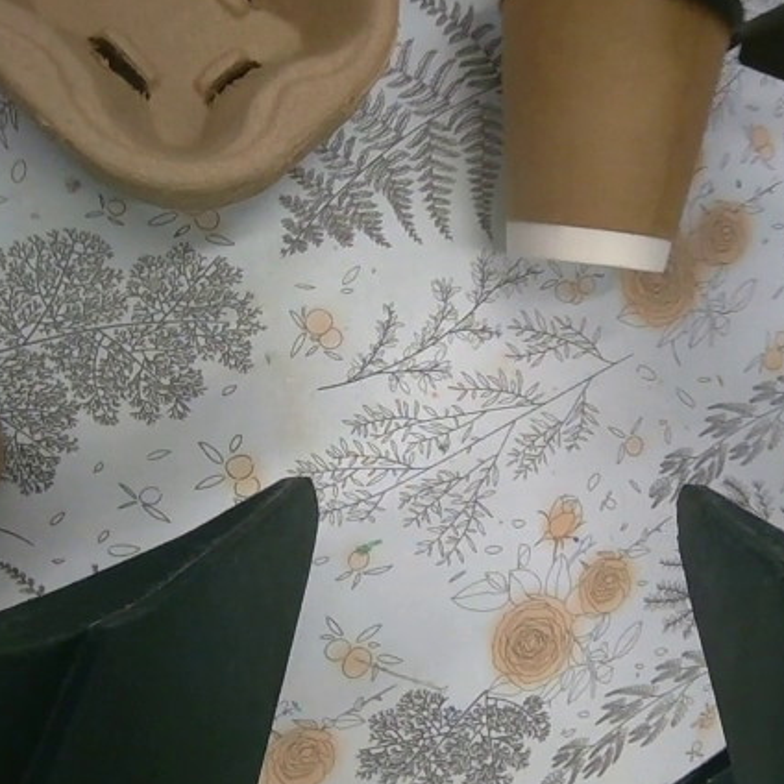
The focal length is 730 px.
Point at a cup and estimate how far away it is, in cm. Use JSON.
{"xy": [616, 45], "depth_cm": 22.7}
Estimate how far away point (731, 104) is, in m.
0.338
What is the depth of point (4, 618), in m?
0.078
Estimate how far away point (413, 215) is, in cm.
28.5
